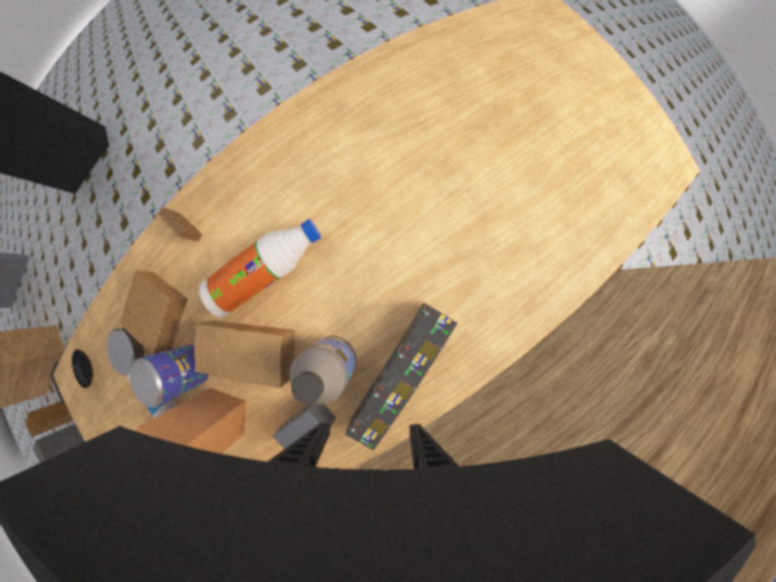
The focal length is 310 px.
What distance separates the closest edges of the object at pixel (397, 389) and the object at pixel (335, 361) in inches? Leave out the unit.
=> 1.2
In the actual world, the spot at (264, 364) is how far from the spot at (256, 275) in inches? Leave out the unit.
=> 4.3
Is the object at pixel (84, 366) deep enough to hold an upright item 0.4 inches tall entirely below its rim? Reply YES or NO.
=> YES
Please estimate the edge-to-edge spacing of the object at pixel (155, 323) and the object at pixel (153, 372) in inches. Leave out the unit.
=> 0.8
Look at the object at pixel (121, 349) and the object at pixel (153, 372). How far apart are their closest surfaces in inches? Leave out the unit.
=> 3.5
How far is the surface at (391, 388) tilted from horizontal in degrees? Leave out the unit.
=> 0
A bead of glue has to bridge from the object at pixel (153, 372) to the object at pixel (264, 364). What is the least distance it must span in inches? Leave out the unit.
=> 0.3
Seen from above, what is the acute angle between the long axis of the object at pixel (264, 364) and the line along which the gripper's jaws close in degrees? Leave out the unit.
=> 5
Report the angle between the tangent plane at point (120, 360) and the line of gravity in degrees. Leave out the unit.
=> 90
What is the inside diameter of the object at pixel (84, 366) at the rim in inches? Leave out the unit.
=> 3.2
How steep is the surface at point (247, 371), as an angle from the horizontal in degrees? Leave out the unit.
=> 0
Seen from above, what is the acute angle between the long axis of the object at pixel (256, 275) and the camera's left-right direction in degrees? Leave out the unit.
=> 31
